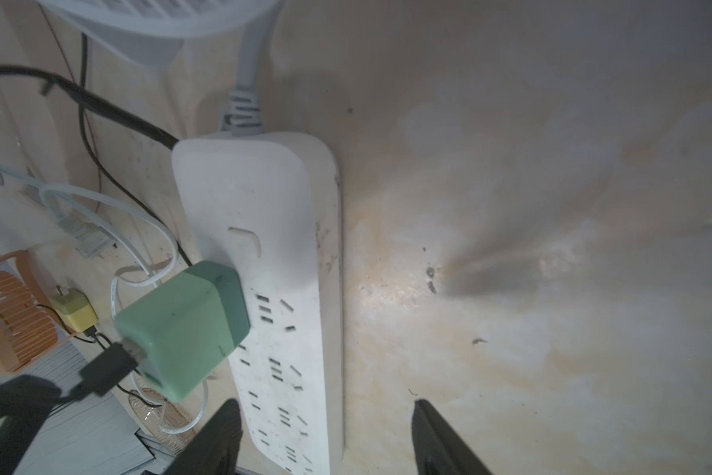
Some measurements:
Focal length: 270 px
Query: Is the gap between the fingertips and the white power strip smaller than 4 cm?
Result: no
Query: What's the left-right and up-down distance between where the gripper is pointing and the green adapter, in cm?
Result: Shift it 5.6 cm to the left and 1.5 cm up.
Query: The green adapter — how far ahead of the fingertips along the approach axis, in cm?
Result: Around 1.9 cm to go.
